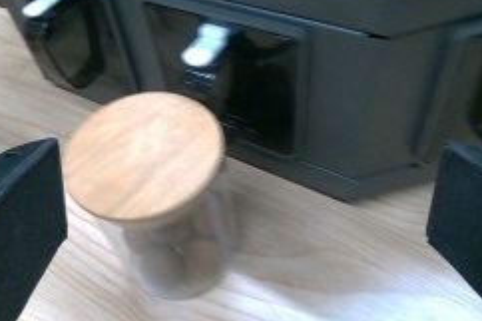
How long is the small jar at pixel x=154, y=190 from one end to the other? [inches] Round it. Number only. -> 4
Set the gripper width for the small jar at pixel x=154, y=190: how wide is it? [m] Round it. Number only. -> 0.06
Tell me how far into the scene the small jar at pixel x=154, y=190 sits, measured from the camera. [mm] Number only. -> 165
